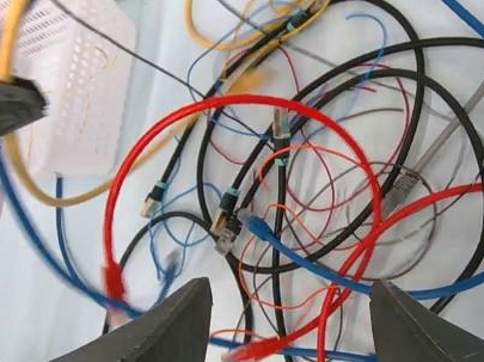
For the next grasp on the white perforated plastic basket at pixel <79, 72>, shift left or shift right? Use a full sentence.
With the gripper as reference, the white perforated plastic basket at pixel <79, 72> sits to the left.

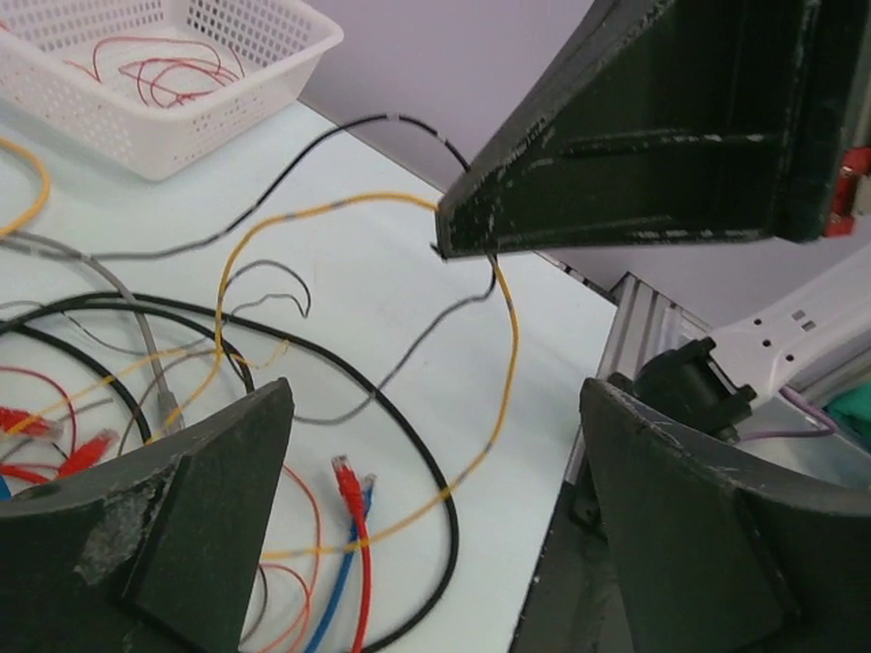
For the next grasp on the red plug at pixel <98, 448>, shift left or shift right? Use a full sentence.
With the gripper as reference, the red plug at pixel <98, 448> sits to the left.

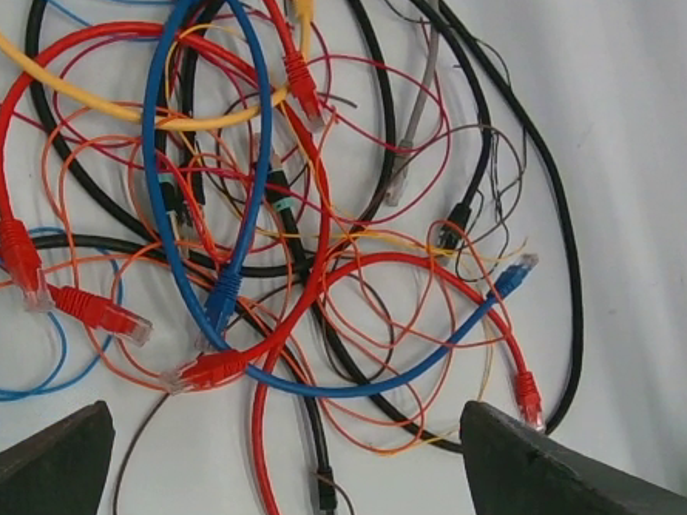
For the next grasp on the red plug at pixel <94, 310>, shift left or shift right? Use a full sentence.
With the gripper as reference, the red plug at pixel <94, 310> sits to the left.

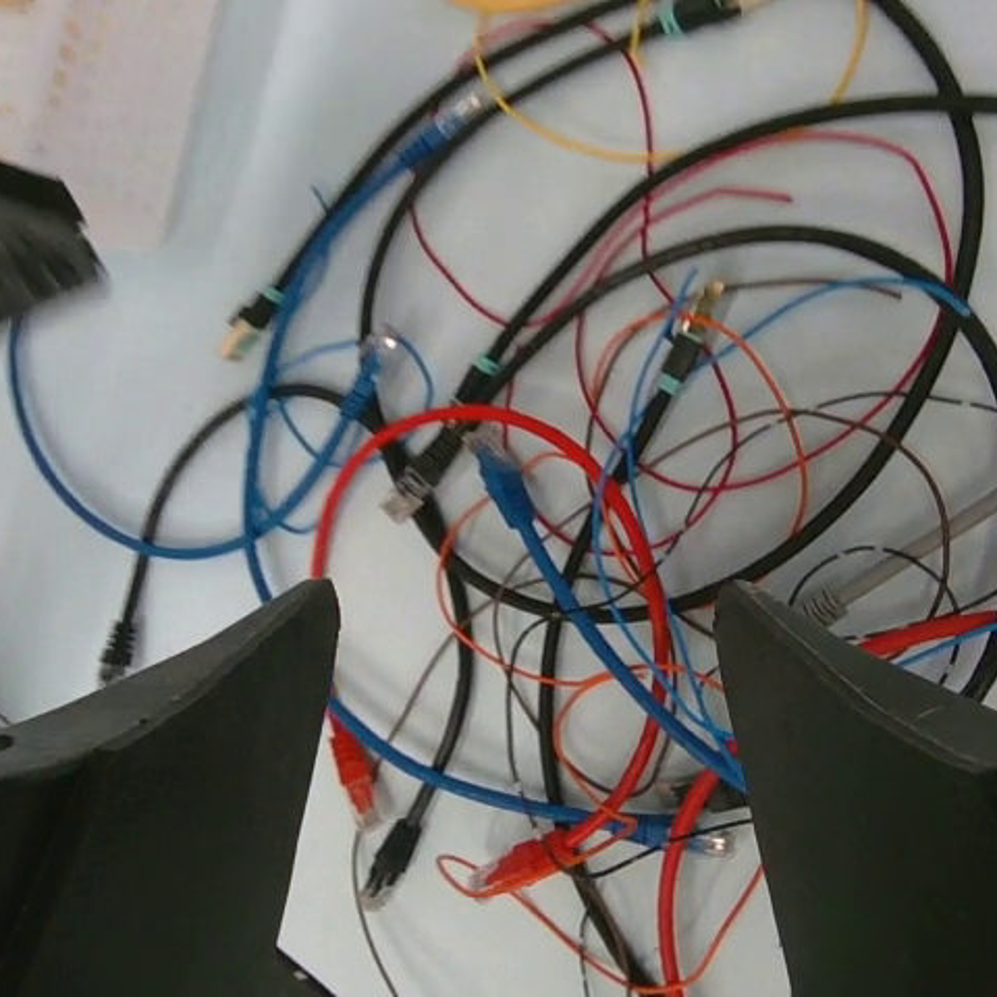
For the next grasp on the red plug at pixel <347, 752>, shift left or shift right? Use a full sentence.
With the gripper as reference, the red plug at pixel <347, 752> sits to the left.

